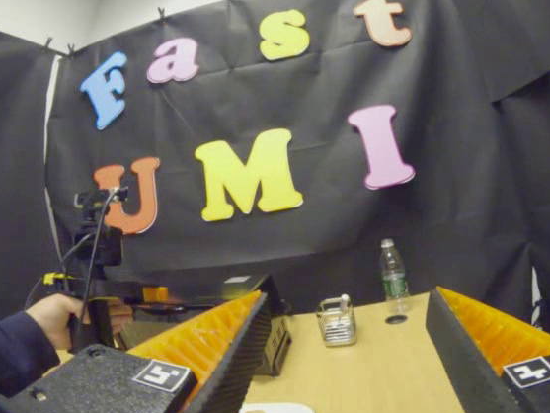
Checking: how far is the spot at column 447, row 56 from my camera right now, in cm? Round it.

about 88 centimeters

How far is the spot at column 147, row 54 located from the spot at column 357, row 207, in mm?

about 1191 millimeters

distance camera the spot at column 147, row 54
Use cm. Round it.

about 123 centimeters

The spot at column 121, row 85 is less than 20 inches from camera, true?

no

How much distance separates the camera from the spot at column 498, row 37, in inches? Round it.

about 27 inches

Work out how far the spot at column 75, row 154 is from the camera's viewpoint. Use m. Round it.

about 1.21 meters

